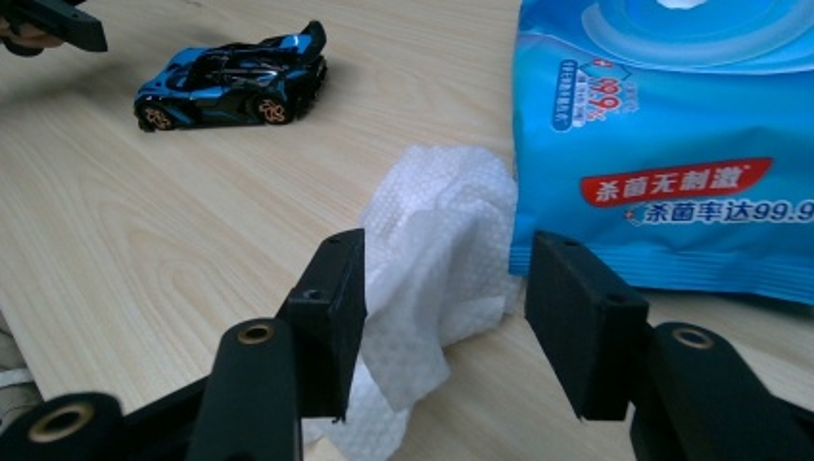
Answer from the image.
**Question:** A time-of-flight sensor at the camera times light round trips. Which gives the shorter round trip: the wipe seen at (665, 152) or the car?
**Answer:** the wipe

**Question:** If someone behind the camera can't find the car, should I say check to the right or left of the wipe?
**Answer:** left

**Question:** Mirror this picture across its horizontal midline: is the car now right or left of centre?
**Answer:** left

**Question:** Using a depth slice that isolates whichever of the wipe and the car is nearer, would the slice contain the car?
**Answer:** no

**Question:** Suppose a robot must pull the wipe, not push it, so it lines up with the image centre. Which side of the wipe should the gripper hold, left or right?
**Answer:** left

